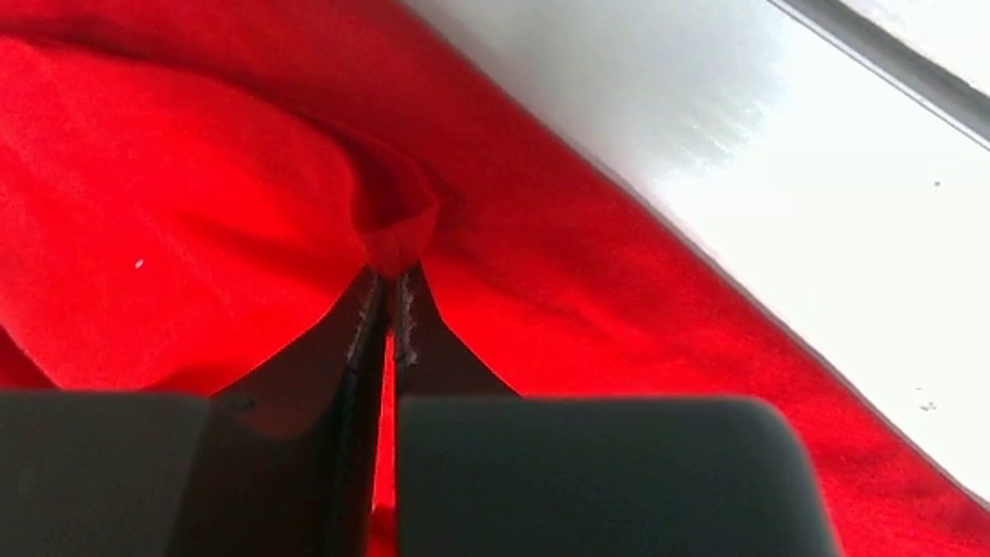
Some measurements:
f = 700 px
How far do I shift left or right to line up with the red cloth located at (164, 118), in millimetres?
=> It's 49 millimetres left.
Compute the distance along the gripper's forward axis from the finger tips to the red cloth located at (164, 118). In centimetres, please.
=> About 2.6 centimetres, forward only.
